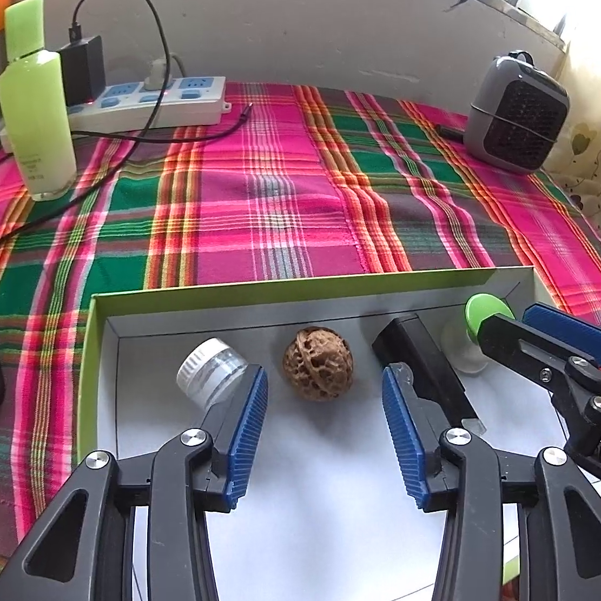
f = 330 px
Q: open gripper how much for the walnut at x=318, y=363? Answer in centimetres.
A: That'd be about 3 centimetres.
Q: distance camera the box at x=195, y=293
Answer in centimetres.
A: It's 13 centimetres away.
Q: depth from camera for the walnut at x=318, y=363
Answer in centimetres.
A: About 13 centimetres.
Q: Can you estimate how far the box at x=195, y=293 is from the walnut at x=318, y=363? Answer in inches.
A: My estimate is 2 inches.
